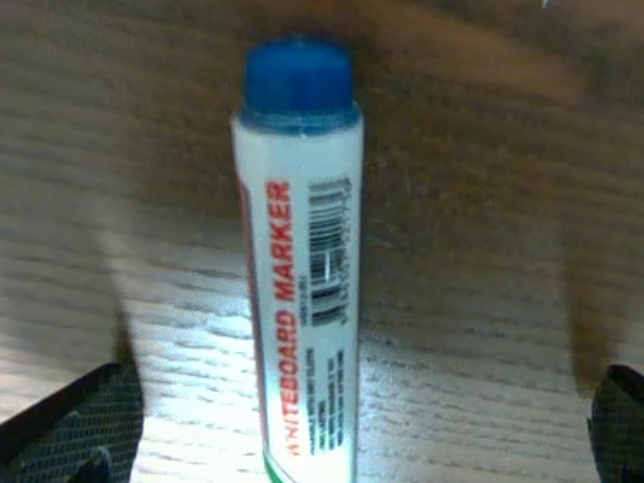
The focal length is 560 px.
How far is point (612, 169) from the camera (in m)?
0.084
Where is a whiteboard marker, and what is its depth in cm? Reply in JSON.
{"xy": [303, 283], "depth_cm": 7.2}
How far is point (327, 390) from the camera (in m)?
0.080
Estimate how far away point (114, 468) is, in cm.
9.4
